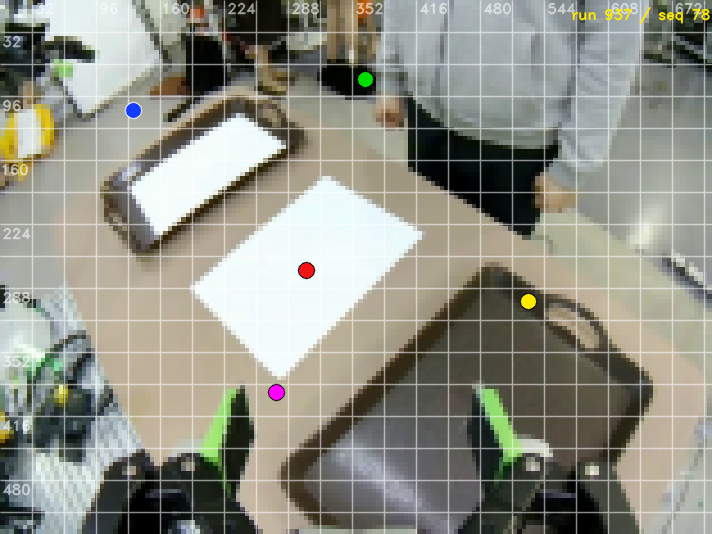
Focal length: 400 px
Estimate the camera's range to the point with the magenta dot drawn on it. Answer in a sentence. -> The photo places the point with the magenta dot drawn on it at a depth of 48.6 centimeters.
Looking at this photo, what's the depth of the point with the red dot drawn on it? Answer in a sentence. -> The z-distance from the camera to the point with the red dot drawn on it is 58.2 centimeters.
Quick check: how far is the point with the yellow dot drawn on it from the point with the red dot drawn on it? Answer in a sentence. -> The vector from the point with the yellow dot drawn on it to the point with the red dot drawn on it has a length of 31.4 centimeters.
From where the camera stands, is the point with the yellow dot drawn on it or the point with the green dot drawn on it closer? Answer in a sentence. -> Measured from the camera, the closer of the point with the yellow dot drawn on it and the point with the green dot drawn on it is the point with the yellow dot drawn on it.
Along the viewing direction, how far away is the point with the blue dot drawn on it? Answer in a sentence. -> Measured from the camera, the point with the blue dot drawn on it is 282.5 centimeters away.
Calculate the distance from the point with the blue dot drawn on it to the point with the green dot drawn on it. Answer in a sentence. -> From the point with the blue dot drawn on it to the point with the green dot drawn on it it is 202.2 centimeters.
